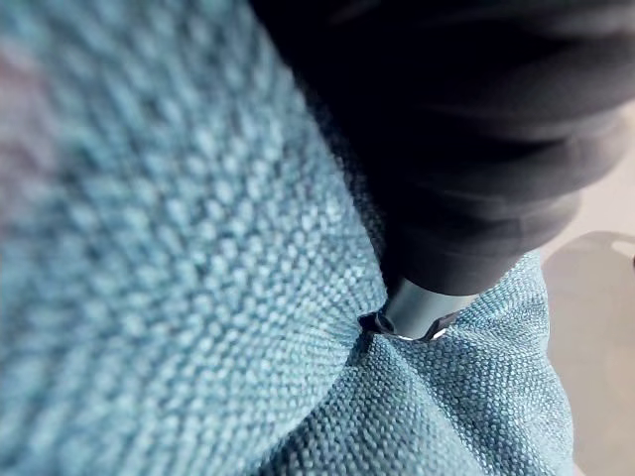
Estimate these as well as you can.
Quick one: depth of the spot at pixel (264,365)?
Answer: 7.2 centimetres
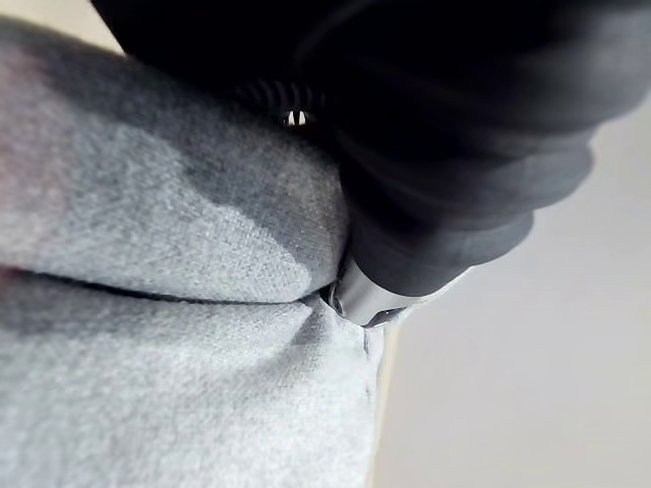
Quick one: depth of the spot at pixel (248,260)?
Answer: 6.4 centimetres
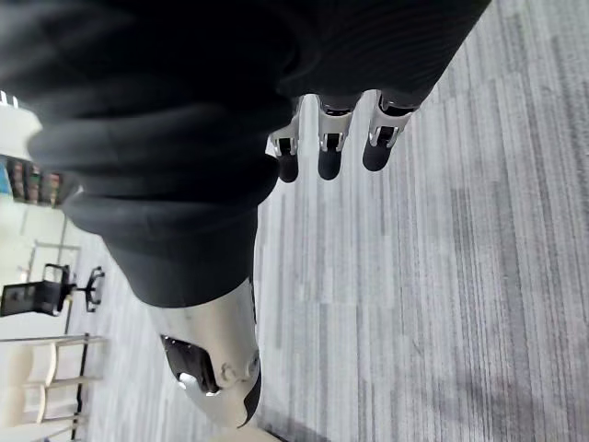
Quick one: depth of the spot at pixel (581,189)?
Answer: 42.1 centimetres
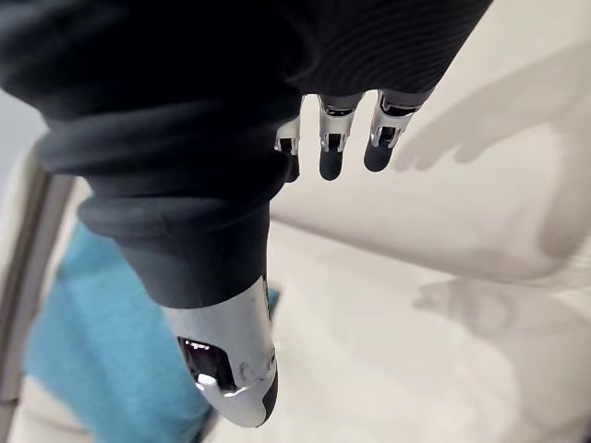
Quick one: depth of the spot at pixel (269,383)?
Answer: 8.8 centimetres
